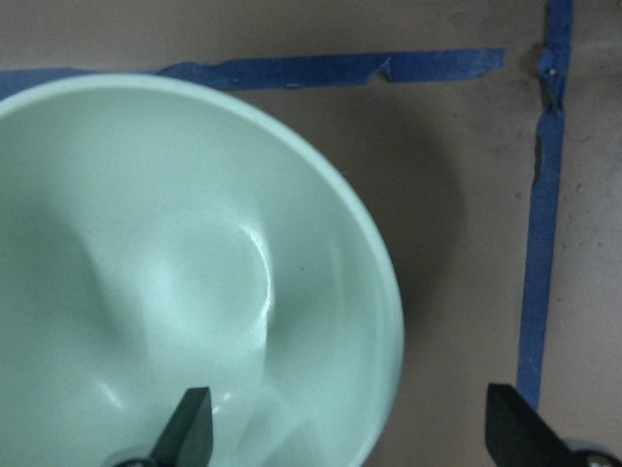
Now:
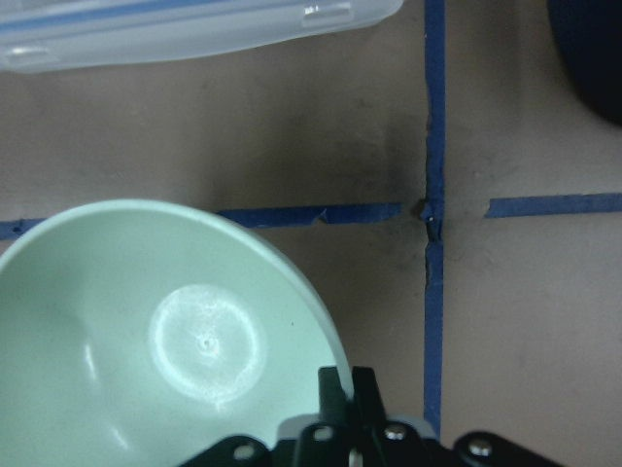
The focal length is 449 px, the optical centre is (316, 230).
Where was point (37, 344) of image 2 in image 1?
out of view
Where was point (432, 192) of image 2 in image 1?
[554, 31]
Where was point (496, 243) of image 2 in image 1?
out of view
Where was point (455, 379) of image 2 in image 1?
[565, 320]
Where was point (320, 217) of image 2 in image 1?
[380, 71]
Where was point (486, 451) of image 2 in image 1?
on the gripper
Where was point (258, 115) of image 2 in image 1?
out of view
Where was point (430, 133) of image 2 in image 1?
out of view
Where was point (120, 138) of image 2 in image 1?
out of view
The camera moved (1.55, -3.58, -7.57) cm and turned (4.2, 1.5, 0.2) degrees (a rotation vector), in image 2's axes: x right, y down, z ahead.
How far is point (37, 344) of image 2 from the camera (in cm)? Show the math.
Same point in image 1: out of view, so can't triangulate
Estimated depth ≈ 17.2 cm
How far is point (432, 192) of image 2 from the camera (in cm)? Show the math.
Same point in image 1: (554, 31)
Lens distortion: small
With the camera's turn undone = (554, 31) rotated by (-4.2, -1.5, -0.2) degrees = (532, 71)
Parallax in y = 71 − 192 = -121 px
Pixels from centre = 71 − 230 = -159 px
Depth = (focal length × move down − pixels from centre × move ahead) / parallax = (449 × (-3.58) − (-159) × (-7.57)) / (-121) = (-1607.42 − 1203.63) / (-121) = -2811.05 / (-121) = 23.2 cm
